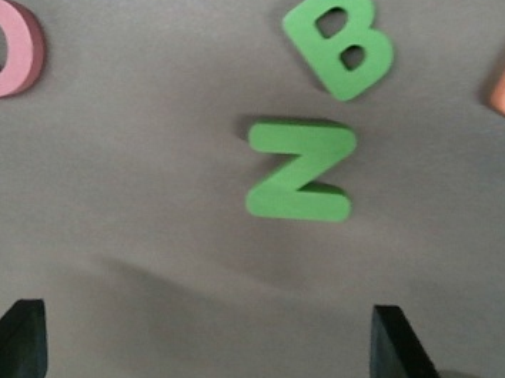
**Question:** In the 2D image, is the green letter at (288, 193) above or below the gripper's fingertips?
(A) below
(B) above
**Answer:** B

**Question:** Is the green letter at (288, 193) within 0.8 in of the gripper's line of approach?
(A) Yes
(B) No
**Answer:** B

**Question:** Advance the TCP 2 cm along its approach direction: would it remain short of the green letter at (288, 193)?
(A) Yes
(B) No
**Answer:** B

